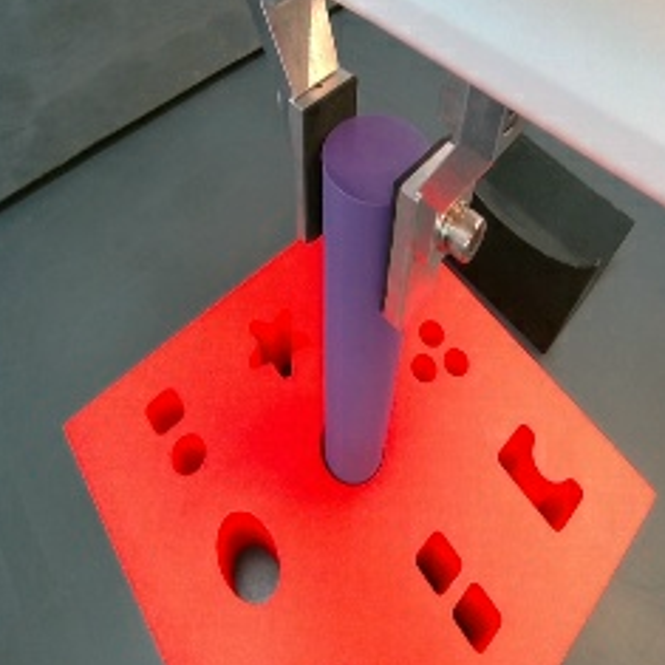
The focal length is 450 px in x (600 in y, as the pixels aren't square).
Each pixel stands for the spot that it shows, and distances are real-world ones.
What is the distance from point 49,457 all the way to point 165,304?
4.22 inches

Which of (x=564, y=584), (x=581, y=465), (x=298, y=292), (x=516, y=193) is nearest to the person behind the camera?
(x=564, y=584)

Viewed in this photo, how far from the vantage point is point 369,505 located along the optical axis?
0.222 meters

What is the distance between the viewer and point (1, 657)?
0.230 m

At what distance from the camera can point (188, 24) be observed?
0.424m

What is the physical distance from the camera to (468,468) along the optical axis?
0.231 m

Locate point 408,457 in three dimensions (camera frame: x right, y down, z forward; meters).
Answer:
(0.040, 0.049, 0.233)

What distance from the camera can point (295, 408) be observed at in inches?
9.57

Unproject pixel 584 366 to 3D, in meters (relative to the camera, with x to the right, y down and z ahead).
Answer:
(0.183, 0.019, 0.318)

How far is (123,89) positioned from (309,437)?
1.045ft

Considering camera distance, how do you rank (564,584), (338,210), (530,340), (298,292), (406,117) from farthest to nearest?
(406,117) > (530,340) > (298,292) > (564,584) > (338,210)

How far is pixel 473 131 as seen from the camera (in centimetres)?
11.0

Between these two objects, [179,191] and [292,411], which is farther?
[179,191]

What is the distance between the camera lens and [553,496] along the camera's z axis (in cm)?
23.7

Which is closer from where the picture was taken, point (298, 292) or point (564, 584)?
point (564, 584)

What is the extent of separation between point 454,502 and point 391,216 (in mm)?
141

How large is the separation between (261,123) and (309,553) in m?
0.318

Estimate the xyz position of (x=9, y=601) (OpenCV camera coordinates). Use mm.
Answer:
(-179, 112, 241)

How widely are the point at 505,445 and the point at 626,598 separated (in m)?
0.098

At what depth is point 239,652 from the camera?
0.631 feet

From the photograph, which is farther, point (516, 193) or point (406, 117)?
point (406, 117)

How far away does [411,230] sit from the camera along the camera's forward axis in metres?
0.113

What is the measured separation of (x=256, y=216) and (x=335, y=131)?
0.817ft
